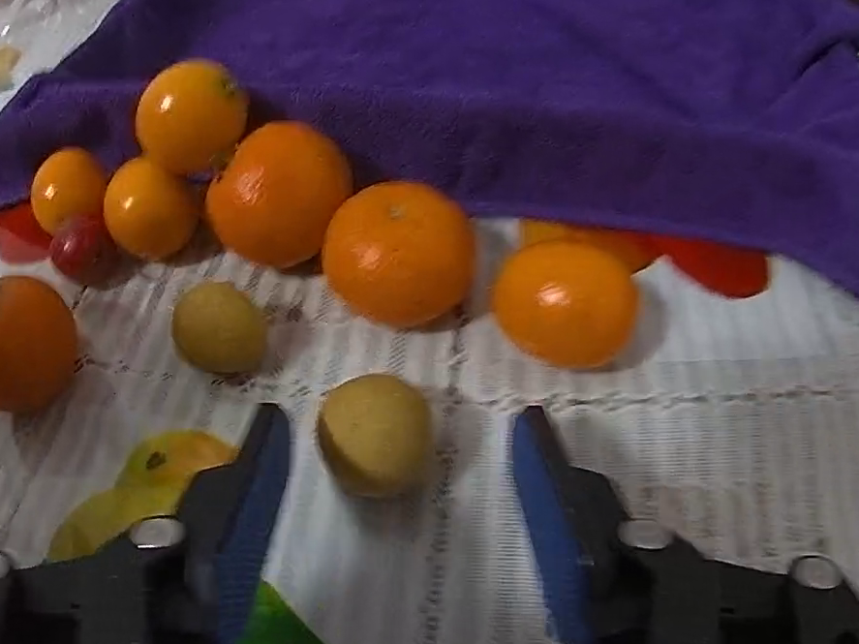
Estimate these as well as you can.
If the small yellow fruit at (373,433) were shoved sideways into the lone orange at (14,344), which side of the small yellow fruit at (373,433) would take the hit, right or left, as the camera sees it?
Left.

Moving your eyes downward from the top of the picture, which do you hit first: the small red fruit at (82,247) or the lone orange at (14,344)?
The small red fruit.

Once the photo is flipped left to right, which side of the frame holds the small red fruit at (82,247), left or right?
Right.

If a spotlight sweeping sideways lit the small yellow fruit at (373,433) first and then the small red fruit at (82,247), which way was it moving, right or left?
Left.

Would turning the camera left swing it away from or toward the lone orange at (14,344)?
Toward.

